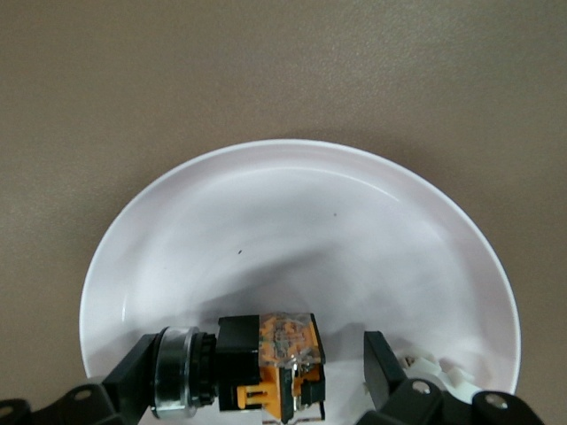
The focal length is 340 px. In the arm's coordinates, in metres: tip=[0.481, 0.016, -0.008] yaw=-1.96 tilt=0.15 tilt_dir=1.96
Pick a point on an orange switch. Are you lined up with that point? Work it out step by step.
Orange switch: pixel (266, 363)
Where the gripper would land: (262, 338)
Error right in the picture ≈ 0.008 m
Error up in the picture ≈ 0.013 m, after correcting for the viewing angle (in raw pixels, the point is below the landing spot)
Picture right, in the arm's axes = (cos(yaw), sin(yaw)) = (cos(-1.96), sin(-1.96)) = (-0.379, -0.925)
Picture up, in the arm's axes = (-sin(yaw), cos(yaw)) = (0.925, -0.379)
Move = error right · picture right + error up · picture up = 0.008 · (-0.379, -0.925) + 0.013 · (0.925, -0.379) = (0.009, -0.012) m
Goal = tip + move = (0.481, 0.016) + (0.009, -0.012) = (0.490, 0.004) m
Distance to move = √(0.009² + (-0.012)²) = 0.015 m
Lined up (within 0.02 m)? 0.015 < 0.02, so yes
